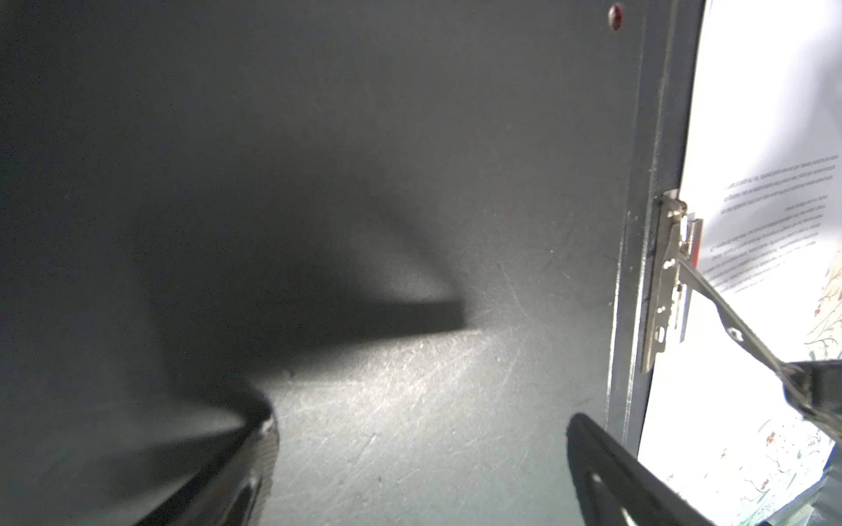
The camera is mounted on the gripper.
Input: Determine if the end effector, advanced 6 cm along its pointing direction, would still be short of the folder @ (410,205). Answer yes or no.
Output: no
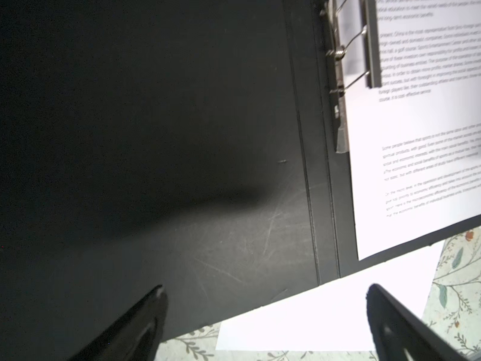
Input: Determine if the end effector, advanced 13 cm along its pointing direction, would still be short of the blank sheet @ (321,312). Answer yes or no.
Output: no
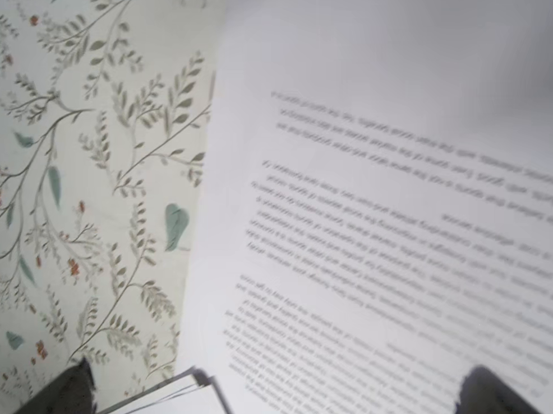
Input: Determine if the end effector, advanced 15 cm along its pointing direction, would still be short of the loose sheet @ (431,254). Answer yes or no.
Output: no
